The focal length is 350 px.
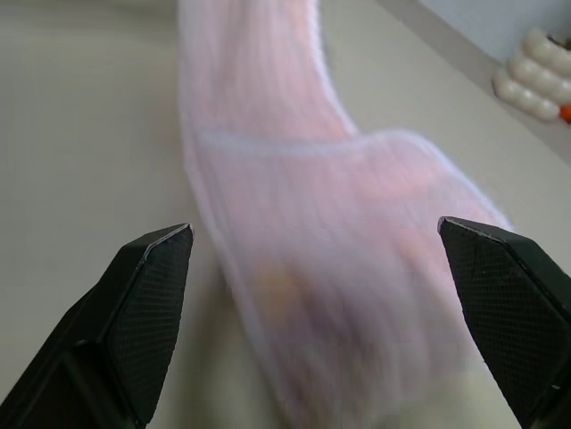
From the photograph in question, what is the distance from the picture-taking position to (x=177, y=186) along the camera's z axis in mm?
157

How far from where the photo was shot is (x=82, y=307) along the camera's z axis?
6.2 cm

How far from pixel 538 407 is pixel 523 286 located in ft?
0.07

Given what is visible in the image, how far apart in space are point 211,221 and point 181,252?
53mm

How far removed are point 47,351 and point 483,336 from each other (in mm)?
89

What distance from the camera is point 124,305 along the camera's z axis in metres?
0.06

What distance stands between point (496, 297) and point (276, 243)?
84mm

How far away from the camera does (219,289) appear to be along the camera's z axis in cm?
12.8

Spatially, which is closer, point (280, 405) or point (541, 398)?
point (541, 398)

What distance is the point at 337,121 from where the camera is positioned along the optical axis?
23.4 cm

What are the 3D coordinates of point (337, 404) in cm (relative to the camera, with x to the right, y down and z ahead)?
(1.8, 5.9, 10.9)

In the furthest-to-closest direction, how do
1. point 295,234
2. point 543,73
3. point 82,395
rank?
point 543,73
point 295,234
point 82,395

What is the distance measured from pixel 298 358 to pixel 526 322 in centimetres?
7.0

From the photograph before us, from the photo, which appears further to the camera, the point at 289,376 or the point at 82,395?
the point at 289,376

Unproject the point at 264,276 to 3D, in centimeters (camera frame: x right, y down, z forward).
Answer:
(-0.6, 2.4, 13.3)

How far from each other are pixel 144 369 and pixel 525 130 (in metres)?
0.45

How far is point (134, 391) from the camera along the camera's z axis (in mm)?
64

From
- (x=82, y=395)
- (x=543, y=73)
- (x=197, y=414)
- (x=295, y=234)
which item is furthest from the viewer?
(x=543, y=73)

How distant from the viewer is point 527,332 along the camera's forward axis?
0.07 m

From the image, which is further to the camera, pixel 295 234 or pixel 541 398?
pixel 295 234

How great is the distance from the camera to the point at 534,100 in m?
0.46

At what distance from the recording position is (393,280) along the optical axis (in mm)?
139

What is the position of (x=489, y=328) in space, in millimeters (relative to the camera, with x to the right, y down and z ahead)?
(47, 26, 79)
